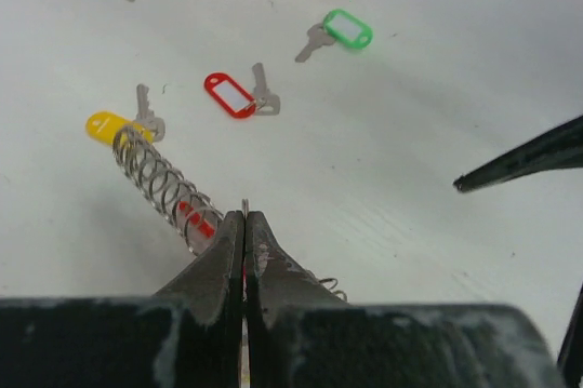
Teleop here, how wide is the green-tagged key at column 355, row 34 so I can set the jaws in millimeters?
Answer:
25
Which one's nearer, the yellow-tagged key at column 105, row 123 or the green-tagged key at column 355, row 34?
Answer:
yellow-tagged key
